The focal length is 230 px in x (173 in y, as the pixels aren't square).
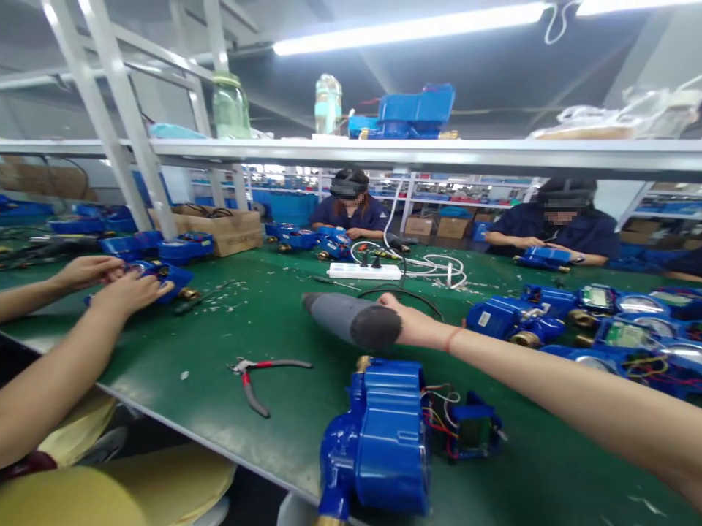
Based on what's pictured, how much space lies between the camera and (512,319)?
0.429 meters

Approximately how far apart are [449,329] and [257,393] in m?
0.289

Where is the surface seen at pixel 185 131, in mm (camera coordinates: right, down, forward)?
(-438, -466, 639)

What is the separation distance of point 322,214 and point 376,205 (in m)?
0.335

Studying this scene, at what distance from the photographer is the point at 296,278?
0.723m

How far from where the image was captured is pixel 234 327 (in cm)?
47.6

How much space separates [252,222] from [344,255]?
16.76 inches

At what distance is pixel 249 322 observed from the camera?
493 mm

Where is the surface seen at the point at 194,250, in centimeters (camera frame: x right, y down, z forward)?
(-51.6, -5.4, 78.3)

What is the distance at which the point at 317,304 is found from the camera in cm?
37.6

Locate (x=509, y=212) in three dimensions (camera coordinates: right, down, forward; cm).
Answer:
(92.5, -38.9, 134.6)

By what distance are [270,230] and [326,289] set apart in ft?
1.956

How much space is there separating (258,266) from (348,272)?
1.046ft

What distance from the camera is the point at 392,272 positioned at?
0.766 meters

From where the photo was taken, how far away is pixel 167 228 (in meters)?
0.792

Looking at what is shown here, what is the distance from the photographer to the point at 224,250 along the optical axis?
2.884ft

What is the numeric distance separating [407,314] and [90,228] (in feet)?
4.605

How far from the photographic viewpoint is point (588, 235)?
100.7 cm
